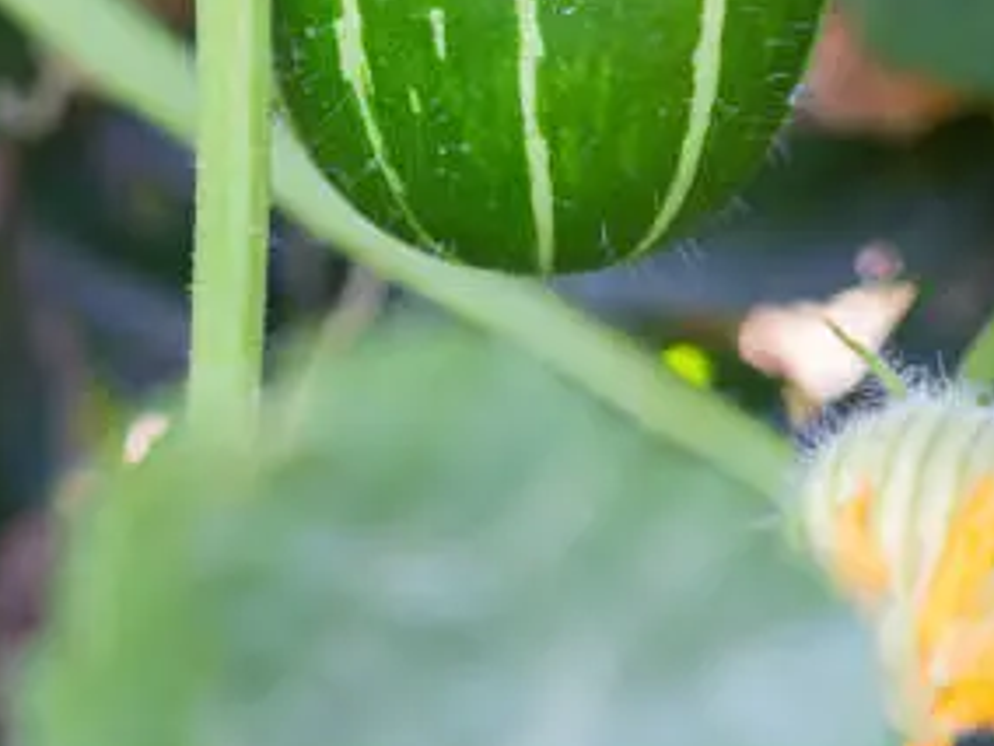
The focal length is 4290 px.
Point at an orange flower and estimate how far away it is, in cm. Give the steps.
Pixel: (946, 562)
Endpoints: (915, 390), (974, 730)
Size in the image = √((974 − 915)² + (730 − 390)²) = 345 px
Real size ≈ 4.7 cm
Distance = focal length × real size / size in the image = 4290 × 4.7 / 345 = 58.4 cm
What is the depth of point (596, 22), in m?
0.600
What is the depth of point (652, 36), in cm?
60.2
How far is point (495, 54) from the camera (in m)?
0.602
